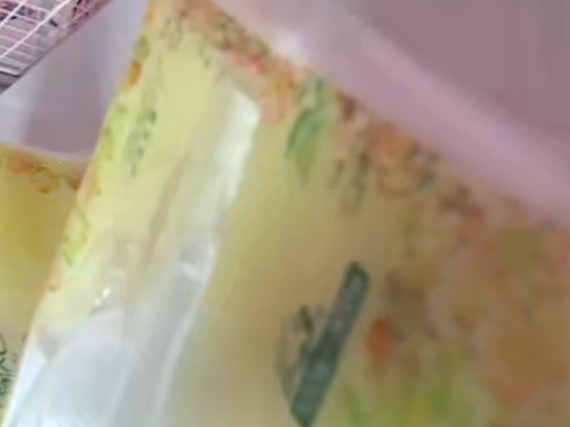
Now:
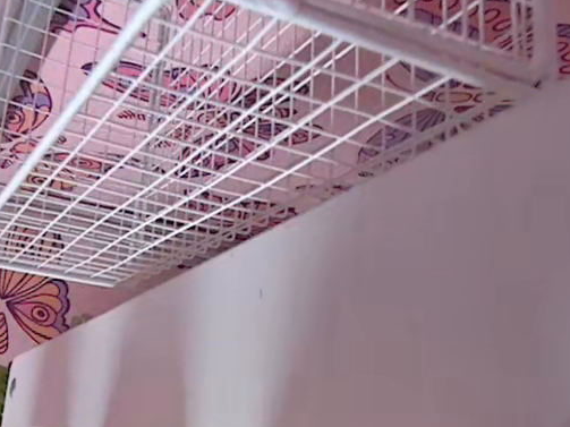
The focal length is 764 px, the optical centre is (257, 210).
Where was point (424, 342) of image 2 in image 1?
out of view
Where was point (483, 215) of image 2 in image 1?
out of view
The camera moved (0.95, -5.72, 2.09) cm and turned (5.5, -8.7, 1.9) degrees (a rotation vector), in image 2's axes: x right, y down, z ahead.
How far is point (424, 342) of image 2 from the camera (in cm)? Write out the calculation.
In image 1: out of view, so can't triangulate
Depth by eye ≈ 13.8 cm
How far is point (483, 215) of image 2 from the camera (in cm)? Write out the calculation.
In image 1: out of view, so can't triangulate
Depth by eye ≈ 13.0 cm
